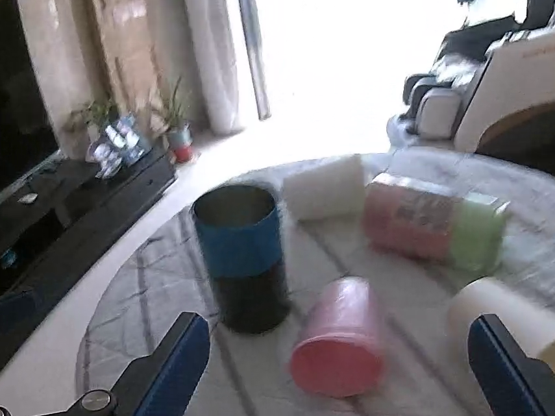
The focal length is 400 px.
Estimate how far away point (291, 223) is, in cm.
43.3
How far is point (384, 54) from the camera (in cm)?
286.7
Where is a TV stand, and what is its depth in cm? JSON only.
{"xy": [39, 226], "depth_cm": 134.1}
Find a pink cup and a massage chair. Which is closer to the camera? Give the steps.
Pink cup: at (341, 346), depth ~ 22.8 cm
Massage chair: at (533, 76), depth ~ 147.2 cm
Depths: 22.8 < 147.2
Closer to the camera: pink cup
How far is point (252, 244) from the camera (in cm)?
26.1
